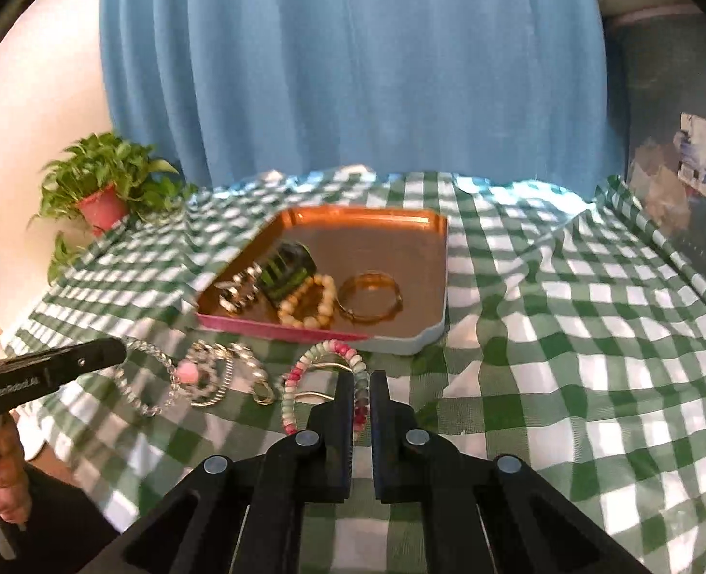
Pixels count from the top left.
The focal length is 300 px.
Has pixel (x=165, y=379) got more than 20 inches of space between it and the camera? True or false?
False
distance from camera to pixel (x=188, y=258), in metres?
0.379 metres
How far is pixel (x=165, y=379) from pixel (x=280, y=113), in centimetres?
55.0 centimetres
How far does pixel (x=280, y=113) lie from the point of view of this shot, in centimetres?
53.7 centimetres
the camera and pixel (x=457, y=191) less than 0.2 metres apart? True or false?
False
